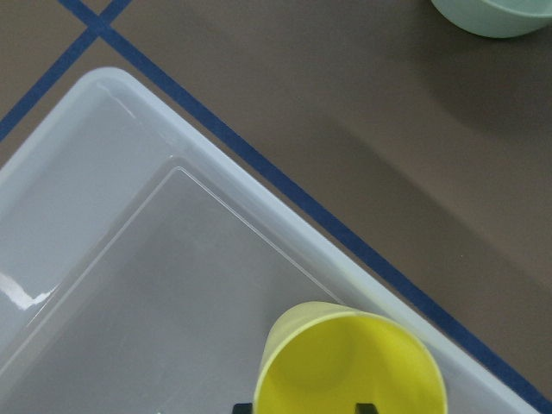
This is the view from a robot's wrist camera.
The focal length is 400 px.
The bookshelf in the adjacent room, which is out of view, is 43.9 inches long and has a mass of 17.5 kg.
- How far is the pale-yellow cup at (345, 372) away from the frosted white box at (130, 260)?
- Roughly 145mm.
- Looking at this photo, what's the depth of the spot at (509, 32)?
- Maybe 241mm.
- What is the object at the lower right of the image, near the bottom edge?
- A yellow cup
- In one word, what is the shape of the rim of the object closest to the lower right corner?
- Round
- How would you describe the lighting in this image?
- Dim and soft
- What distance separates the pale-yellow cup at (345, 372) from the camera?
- About 232mm from the camera.
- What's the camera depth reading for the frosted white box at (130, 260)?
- About 249mm from the camera.
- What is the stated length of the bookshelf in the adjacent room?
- 43.9 inches
